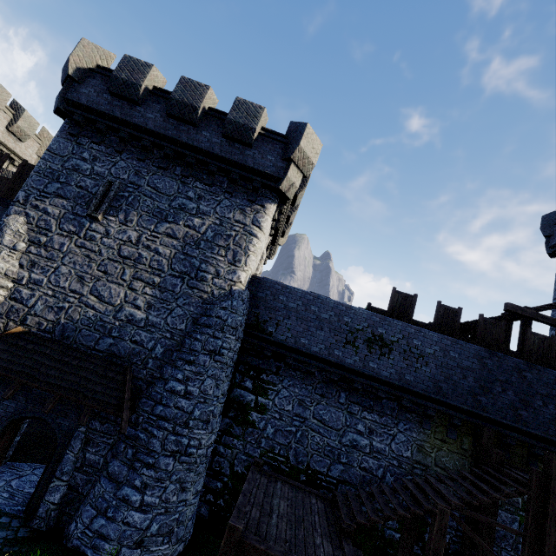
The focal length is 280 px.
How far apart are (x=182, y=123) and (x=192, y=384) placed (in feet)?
35.0

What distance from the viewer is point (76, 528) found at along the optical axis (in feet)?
27.6

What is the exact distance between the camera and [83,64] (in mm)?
11859

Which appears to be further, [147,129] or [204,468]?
[147,129]

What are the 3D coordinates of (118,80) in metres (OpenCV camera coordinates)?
(-6.64, -8.23, 11.58)

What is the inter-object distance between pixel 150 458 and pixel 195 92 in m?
14.0

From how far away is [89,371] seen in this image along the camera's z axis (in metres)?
9.65

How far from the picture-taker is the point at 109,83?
38.1ft

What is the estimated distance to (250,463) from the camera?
11.4 meters

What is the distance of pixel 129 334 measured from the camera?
10.4m

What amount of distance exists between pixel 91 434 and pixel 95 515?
2322 mm

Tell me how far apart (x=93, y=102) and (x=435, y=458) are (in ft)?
66.4

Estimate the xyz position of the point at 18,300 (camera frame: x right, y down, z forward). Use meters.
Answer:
(-9.61, 0.82, 10.30)

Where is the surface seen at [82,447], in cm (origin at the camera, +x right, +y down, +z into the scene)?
(-669, 582, 953)

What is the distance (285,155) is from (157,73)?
6728 millimetres

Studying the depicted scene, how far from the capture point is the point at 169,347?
10.5m

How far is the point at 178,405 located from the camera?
31.0ft

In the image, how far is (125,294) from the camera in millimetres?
10734

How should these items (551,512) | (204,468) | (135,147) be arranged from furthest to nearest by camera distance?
1. (135,147)
2. (204,468)
3. (551,512)

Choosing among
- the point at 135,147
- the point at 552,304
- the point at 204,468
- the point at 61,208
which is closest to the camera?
the point at 204,468

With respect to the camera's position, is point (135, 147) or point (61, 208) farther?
point (135, 147)

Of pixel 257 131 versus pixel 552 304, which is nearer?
pixel 257 131

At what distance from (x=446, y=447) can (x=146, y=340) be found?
1247cm
